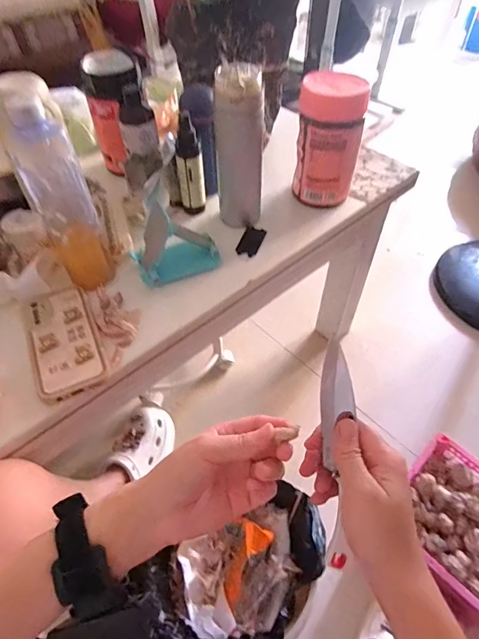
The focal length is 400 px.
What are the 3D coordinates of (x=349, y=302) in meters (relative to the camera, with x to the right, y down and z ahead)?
(0.260, -0.039, 0.948)

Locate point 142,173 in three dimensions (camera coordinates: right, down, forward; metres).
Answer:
(-0.153, -0.231, 0.632)

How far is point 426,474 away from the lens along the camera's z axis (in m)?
0.767

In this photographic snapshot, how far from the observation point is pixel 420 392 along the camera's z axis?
3.324ft

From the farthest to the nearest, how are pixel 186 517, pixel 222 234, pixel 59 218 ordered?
pixel 222 234 > pixel 59 218 > pixel 186 517

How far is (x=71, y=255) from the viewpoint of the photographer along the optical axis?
19.89 inches

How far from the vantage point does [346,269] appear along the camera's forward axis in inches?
35.32

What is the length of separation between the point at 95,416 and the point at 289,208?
43.6 centimetres

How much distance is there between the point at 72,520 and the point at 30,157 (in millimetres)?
345

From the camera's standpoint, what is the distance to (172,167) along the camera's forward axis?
60.8 centimetres

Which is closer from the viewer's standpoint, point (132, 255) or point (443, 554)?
point (132, 255)

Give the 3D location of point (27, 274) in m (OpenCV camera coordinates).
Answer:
(-0.273, -0.058, 0.516)

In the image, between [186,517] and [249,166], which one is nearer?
[186,517]

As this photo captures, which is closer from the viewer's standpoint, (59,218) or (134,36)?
(59,218)

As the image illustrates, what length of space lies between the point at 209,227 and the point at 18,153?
29.4 cm

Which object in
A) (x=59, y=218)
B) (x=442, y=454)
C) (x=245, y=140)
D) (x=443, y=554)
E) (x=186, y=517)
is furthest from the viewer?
(x=442, y=454)

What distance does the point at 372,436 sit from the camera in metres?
0.297

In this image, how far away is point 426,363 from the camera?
111.9 cm

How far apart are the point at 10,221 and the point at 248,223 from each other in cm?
32.6

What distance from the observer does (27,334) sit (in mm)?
483

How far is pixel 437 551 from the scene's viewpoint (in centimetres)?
69.4

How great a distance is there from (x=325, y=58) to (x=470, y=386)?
52.14 inches

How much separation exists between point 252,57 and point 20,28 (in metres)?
1.866
